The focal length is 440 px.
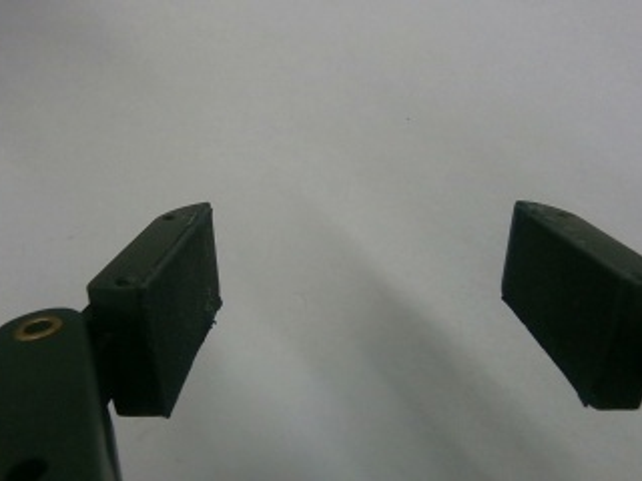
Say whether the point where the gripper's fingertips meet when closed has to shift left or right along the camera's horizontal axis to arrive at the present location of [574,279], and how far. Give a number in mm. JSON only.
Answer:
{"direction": "right", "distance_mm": 36}

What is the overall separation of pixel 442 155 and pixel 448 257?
0.044 meters

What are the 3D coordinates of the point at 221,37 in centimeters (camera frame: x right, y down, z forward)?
(-4.8, -9.9, 21.2)

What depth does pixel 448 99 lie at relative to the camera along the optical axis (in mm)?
184

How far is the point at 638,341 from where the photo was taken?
7.0 cm

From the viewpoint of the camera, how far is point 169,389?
0.080 meters

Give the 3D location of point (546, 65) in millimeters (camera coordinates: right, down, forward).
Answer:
(99, -77, 188)

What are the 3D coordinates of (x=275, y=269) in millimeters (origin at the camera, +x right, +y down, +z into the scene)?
(-16, 10, 156)

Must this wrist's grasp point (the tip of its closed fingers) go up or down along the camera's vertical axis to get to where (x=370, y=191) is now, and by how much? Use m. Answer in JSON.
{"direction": "up", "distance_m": 0.025}

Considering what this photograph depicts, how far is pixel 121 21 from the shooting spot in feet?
0.732

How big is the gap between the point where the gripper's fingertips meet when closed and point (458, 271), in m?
0.052

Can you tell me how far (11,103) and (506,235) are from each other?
0.224 metres

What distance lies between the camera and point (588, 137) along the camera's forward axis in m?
0.169

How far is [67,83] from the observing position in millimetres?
206

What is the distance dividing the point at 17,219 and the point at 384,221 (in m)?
0.144

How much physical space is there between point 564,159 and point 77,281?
189 millimetres

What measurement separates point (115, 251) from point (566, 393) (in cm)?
16.0

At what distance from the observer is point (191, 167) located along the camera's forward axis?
7.03 inches

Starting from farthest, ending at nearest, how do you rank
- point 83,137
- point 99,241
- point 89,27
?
point 89,27
point 83,137
point 99,241

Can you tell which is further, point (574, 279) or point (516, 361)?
point (516, 361)

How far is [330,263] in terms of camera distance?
155mm

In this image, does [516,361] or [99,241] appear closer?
[516,361]

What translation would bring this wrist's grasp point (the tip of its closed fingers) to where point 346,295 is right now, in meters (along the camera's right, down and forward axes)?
(-0.003, 0.012, 0.037)

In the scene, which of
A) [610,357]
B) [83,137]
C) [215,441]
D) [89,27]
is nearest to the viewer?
[610,357]

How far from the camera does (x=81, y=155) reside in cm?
18.6

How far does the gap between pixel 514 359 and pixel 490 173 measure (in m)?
0.071

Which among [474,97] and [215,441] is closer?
[215,441]
